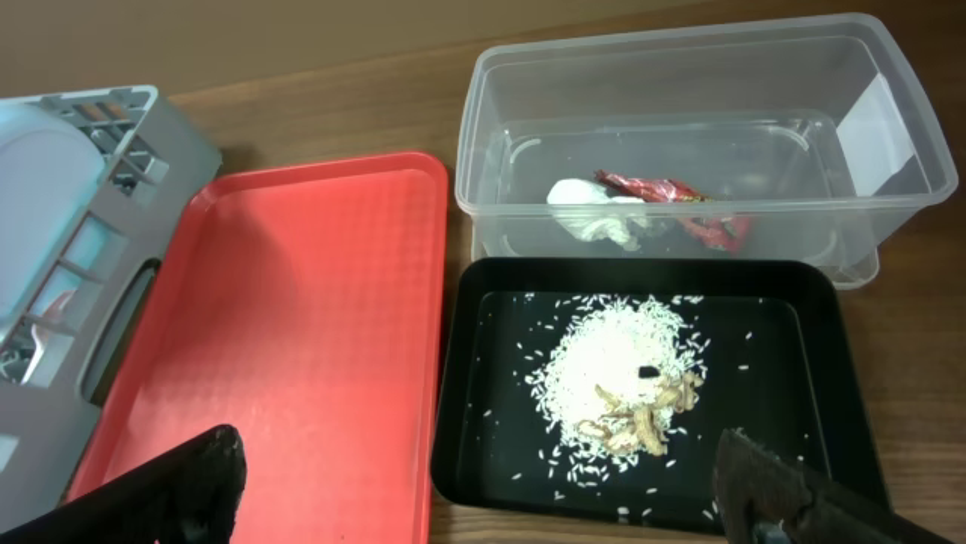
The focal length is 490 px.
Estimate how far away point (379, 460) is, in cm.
37.1
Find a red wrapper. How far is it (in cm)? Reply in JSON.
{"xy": [722, 233], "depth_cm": 34.2}
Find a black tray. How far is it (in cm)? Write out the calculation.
Location: (790, 399)
Endpoints: (442, 394), (860, 397)
Span in pixels = √((860 - 442)² + (397 - 394)²) = 418 px
True span ≈ 27.1 cm
Depth = focal length · true span / span in pixels = 490 · 27.1 / 418 = 31.8 cm
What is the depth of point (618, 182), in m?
0.431
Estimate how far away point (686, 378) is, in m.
0.354
